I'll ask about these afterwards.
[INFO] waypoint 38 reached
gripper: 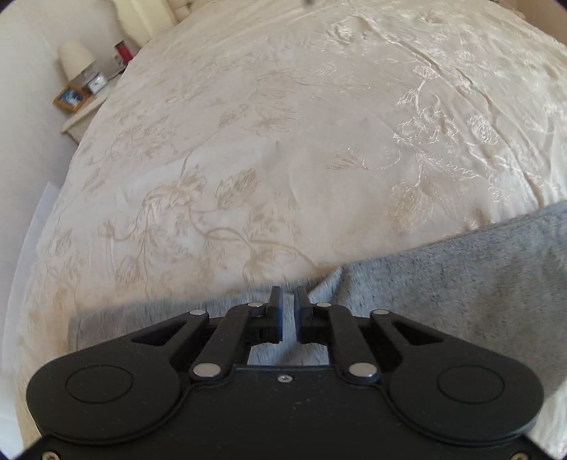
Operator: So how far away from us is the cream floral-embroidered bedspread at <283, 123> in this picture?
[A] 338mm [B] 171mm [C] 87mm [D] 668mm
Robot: A
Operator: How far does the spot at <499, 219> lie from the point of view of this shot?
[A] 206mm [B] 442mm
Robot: A
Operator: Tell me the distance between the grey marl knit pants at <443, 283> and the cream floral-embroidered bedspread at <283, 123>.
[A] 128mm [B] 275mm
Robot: B
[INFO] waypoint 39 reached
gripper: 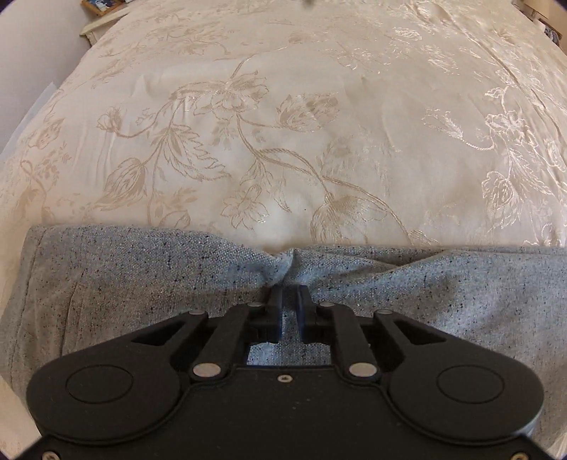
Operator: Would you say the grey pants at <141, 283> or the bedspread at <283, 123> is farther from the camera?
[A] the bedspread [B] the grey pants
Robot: A
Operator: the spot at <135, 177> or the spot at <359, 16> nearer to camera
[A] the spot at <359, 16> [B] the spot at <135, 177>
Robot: B
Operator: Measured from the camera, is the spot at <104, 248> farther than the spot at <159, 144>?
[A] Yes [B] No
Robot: B
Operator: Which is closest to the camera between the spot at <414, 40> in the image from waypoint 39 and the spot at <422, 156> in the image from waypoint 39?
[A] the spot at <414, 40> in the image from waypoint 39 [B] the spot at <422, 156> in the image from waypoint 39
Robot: B
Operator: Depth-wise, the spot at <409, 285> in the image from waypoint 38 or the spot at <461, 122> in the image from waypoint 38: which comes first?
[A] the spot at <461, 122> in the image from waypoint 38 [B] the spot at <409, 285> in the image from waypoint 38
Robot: B
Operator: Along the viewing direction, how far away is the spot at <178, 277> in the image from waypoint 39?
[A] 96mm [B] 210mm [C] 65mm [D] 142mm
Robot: D
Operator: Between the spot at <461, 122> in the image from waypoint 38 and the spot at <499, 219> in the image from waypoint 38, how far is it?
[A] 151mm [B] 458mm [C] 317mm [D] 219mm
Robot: A
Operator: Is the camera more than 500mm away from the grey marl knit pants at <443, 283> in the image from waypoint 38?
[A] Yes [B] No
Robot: B
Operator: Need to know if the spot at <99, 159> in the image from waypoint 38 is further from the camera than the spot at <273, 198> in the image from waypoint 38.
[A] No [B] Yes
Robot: B
